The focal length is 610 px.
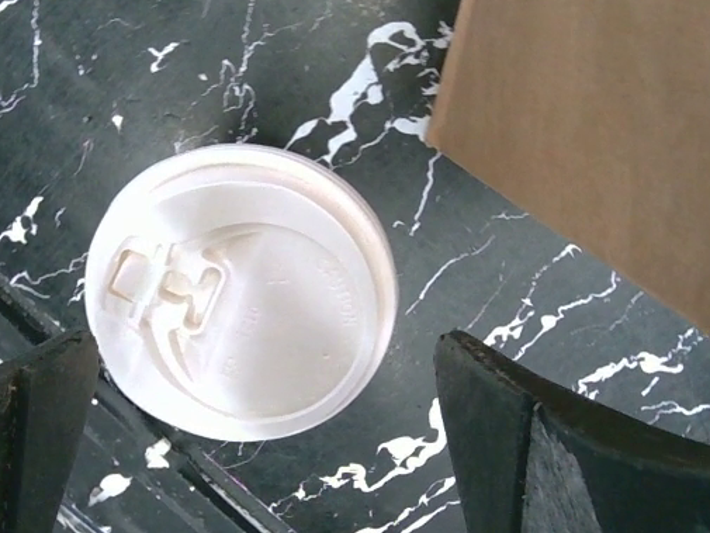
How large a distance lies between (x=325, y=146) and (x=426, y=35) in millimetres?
62

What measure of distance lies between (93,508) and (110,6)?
0.26 meters

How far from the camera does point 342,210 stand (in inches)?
6.42

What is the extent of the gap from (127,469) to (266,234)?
22.3cm

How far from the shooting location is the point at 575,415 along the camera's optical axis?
94 mm

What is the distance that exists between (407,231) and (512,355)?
0.08 metres

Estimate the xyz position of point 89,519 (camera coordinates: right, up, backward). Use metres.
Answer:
(-0.149, -0.142, -0.327)

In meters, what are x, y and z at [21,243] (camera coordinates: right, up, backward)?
(-0.159, 0.011, -0.275)

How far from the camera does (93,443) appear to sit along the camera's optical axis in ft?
1.03

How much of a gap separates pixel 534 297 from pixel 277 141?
14.1cm

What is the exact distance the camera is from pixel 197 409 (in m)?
0.17

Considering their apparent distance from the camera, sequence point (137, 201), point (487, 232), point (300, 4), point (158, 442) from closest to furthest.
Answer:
point (137, 201), point (300, 4), point (487, 232), point (158, 442)

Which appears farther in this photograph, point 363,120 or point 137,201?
point 363,120

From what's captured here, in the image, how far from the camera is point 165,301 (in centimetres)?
16.0

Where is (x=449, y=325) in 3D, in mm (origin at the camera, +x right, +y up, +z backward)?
(44, -28, -300)

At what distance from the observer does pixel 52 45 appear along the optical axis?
0.818ft

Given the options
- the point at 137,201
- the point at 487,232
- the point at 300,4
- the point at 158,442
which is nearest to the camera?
the point at 137,201

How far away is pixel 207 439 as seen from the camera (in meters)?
0.31

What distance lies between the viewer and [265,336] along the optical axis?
6.60 inches

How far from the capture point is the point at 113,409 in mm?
309

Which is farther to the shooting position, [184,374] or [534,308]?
[534,308]

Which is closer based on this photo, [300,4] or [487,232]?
[300,4]

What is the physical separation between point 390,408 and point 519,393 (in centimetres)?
21.6
